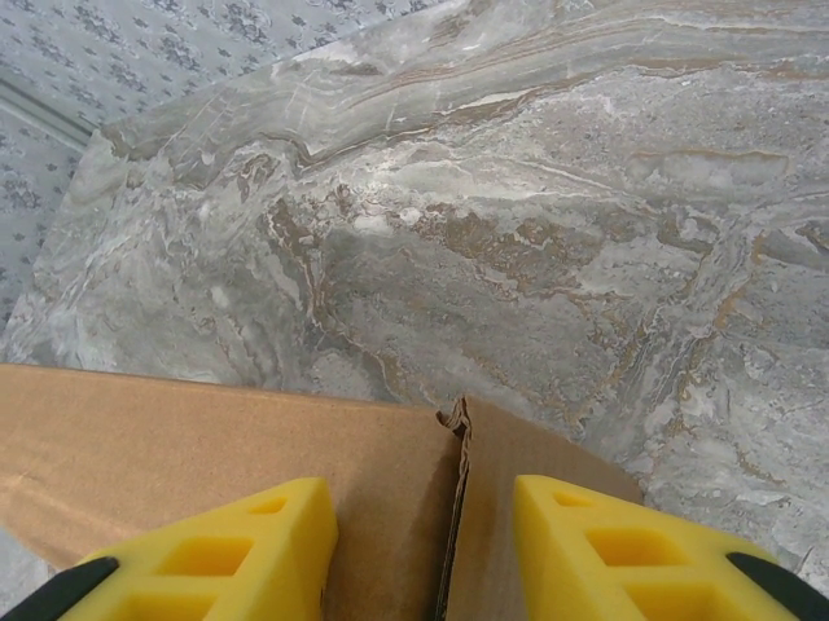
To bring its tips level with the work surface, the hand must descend 15.5 cm.
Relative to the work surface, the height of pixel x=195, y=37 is 4.3 cm.
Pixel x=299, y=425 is 15.8 cm above the work surface.
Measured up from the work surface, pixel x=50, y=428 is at 16.1 cm.
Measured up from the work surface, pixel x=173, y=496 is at 16.3 cm.
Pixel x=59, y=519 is 16.4 cm above the work surface.
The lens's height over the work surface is 24.1 cm.
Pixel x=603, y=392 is 0.0 cm above the work surface.
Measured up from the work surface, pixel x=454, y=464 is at 15.4 cm.
